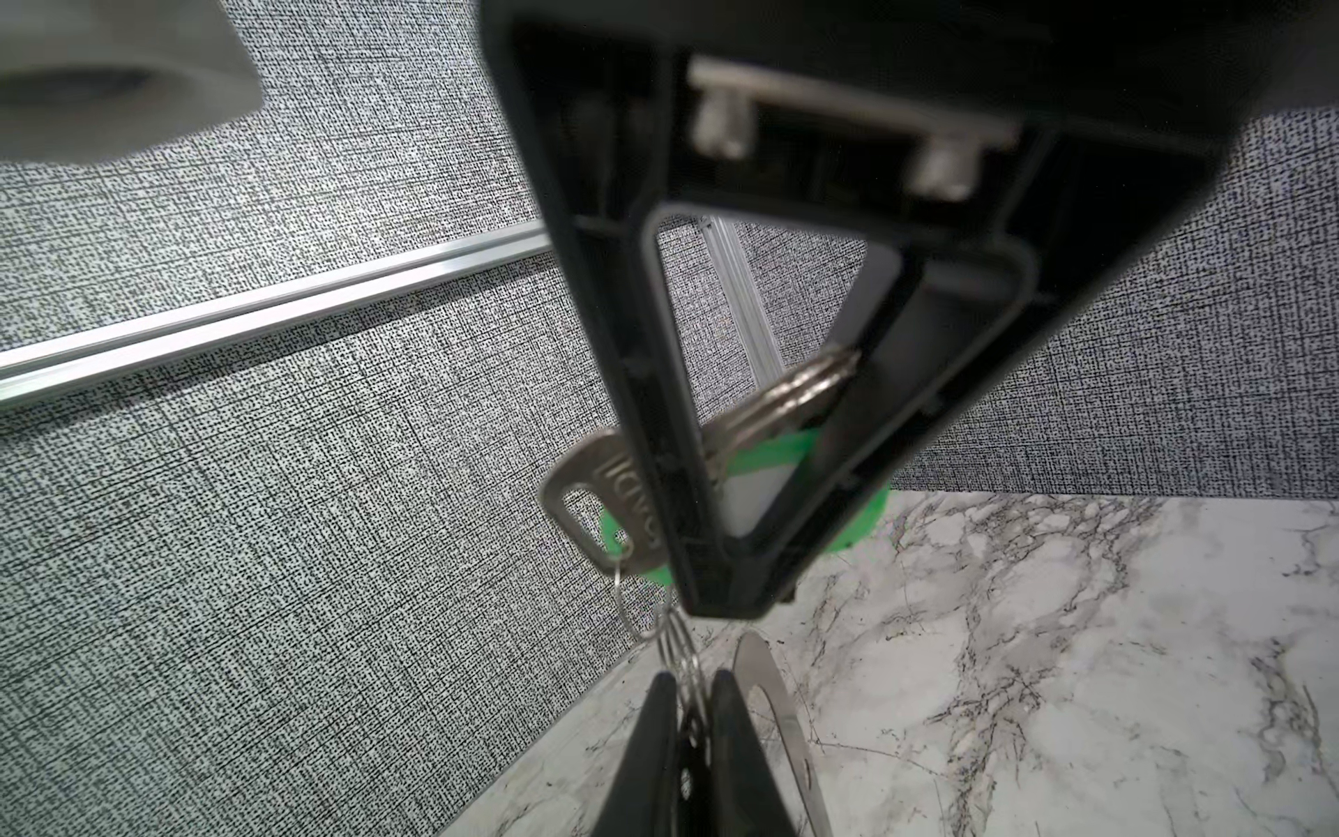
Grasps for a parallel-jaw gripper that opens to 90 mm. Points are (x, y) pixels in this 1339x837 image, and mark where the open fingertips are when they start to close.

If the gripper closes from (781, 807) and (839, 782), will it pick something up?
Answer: Yes

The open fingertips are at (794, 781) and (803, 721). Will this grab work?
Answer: No

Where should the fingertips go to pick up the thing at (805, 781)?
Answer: [[775, 757], [819, 739]]

